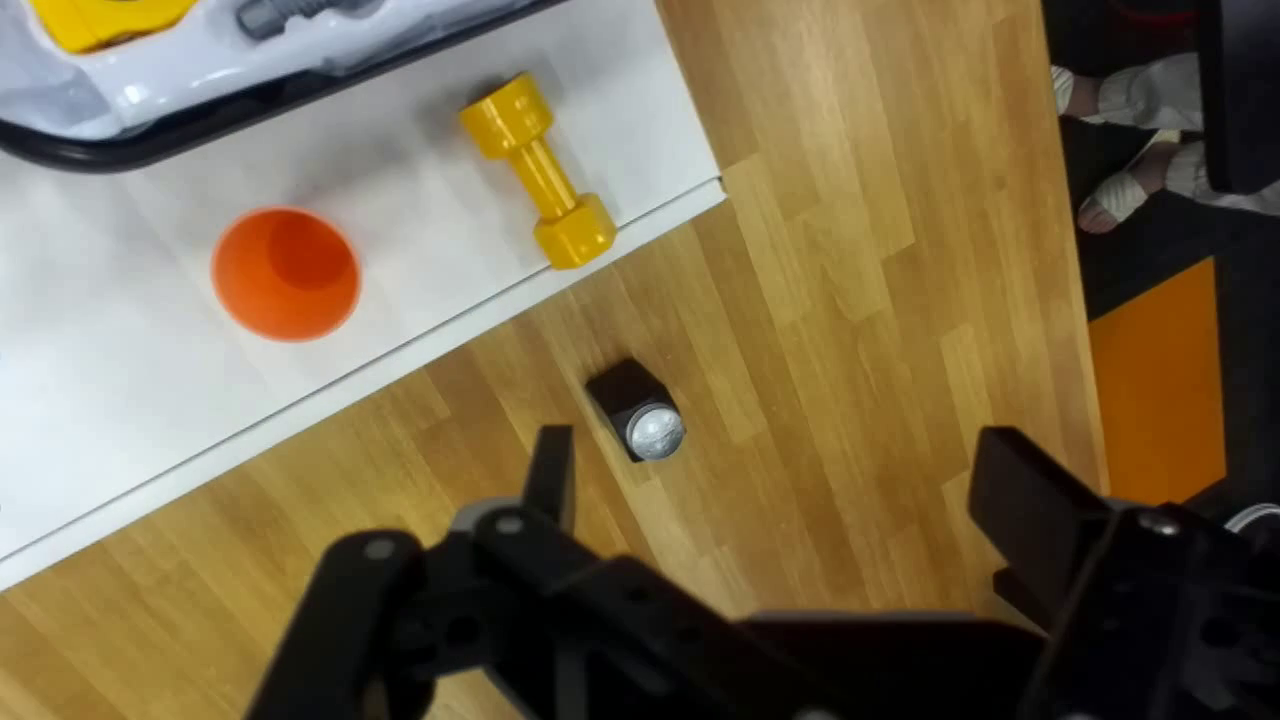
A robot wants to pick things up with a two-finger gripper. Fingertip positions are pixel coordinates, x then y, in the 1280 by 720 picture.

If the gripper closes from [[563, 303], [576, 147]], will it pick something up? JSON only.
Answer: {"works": false, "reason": "slips"}

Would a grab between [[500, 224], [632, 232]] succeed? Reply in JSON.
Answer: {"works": true}

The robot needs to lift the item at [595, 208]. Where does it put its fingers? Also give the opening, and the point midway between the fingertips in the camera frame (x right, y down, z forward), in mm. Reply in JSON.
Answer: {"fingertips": [[496, 202], [580, 148]], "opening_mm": 37, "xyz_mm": [-38, -70, 273]}

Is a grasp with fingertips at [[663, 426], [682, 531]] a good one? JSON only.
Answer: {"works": false, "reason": "finger_hits_object"}

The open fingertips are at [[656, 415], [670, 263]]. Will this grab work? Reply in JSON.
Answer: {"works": false, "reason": "finger_hits_object"}

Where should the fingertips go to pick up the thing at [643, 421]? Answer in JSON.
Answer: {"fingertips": [[593, 437], [680, 385]]}

